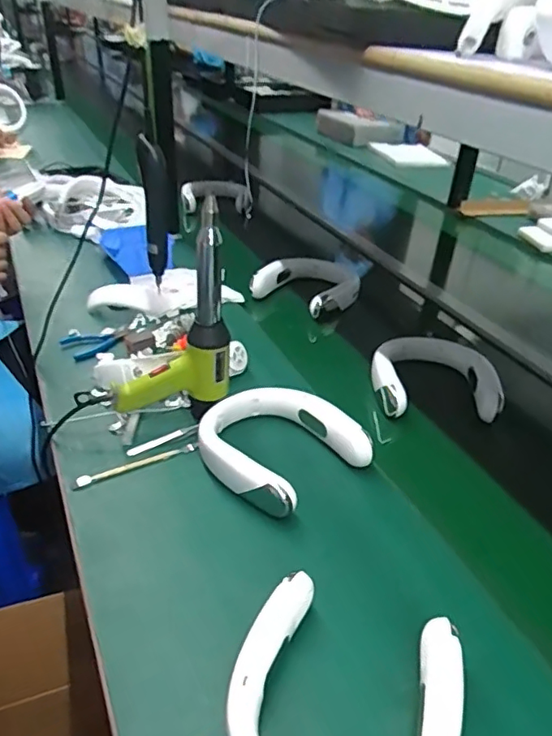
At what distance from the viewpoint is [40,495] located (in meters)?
1.266

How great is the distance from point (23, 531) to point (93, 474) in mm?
718

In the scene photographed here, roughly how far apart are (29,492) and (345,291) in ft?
2.714

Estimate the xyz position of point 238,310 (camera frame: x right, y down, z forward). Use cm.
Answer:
(-7.6, -10.9, 115.8)

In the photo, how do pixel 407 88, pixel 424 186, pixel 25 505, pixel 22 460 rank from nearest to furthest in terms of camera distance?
pixel 407 88 < pixel 22 460 < pixel 25 505 < pixel 424 186

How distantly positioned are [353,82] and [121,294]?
1.926 ft

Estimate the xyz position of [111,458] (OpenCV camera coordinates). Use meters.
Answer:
(-0.219, 0.123, 0.746)

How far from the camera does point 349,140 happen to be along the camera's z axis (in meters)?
2.662

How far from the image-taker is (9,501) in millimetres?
1273

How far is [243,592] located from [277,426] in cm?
27.2

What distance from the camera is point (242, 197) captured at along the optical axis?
67.90 inches

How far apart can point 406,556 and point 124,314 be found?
0.713 metres

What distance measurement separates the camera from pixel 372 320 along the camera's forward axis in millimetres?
2194

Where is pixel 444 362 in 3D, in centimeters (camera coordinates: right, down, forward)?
(30.3, -0.6, 103.4)

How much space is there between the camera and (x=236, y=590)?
0.583 meters

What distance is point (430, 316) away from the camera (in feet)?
6.933

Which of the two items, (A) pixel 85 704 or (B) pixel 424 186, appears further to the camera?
(B) pixel 424 186

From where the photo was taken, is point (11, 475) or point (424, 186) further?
point (424, 186)

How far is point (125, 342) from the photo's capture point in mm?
993

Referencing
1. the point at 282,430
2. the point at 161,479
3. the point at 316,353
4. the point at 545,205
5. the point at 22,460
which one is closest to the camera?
the point at 161,479

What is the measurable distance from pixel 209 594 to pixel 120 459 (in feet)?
0.813

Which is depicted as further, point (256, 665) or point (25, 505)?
point (25, 505)

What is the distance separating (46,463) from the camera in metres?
1.019
